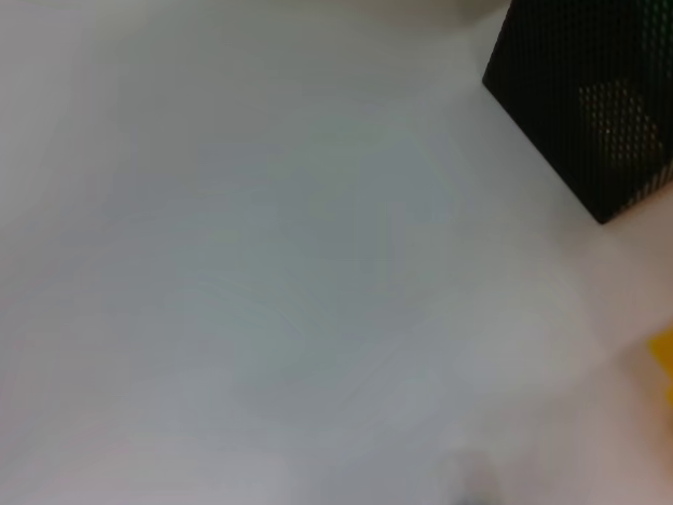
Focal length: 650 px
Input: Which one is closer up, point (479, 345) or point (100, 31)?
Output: Point (479, 345).
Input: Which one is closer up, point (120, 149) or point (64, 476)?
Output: Point (64, 476).
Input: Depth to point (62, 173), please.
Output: ~23.7 cm.
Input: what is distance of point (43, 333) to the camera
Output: ~21.8 cm.
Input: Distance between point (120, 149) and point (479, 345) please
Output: ~14.5 cm.
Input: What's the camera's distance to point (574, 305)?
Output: ~22.2 cm.
